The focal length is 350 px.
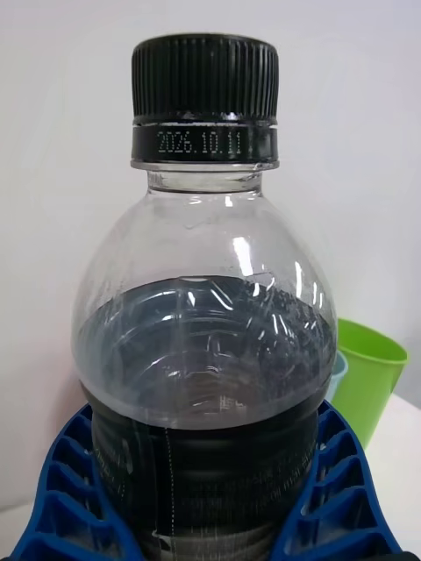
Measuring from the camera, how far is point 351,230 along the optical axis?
1.856 feet

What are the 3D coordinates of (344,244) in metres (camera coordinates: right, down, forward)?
(0.223, -0.062, 0.568)

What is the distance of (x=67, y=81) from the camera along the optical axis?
27.1 cm

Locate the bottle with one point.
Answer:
(205, 332)

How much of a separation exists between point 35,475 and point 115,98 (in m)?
0.401

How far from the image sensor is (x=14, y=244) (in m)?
0.290

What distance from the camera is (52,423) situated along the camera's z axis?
1.218 ft

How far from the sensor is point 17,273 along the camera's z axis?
0.299 meters

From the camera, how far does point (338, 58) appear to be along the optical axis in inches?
16.58

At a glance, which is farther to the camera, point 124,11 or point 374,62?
point 374,62

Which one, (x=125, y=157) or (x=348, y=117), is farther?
(x=348, y=117)

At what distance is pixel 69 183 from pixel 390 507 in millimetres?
629

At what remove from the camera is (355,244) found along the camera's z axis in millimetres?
589

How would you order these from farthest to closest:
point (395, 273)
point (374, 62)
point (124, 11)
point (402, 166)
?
1. point (395, 273)
2. point (402, 166)
3. point (374, 62)
4. point (124, 11)

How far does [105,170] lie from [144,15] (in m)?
0.131

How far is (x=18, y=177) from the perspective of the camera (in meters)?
0.274

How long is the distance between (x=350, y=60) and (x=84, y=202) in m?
0.380

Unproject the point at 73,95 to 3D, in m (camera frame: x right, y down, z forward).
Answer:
(-0.110, -0.152, 0.276)
